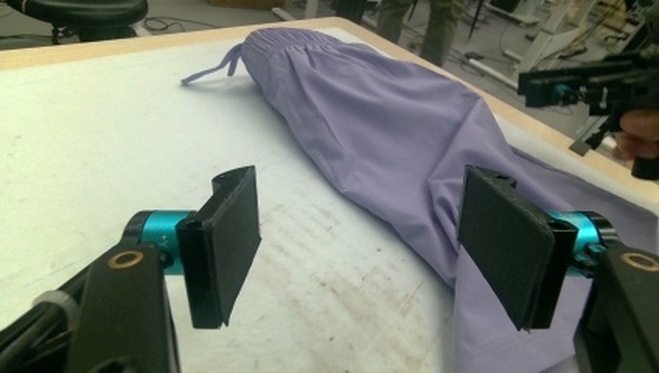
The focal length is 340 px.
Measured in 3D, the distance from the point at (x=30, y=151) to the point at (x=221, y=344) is 18.0 centimetres.
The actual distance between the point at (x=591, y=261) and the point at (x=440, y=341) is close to 13.6 centimetres.
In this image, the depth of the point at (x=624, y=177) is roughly 41.3 centimetres.
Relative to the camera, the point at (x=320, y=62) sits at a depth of 30.5 centimetres.
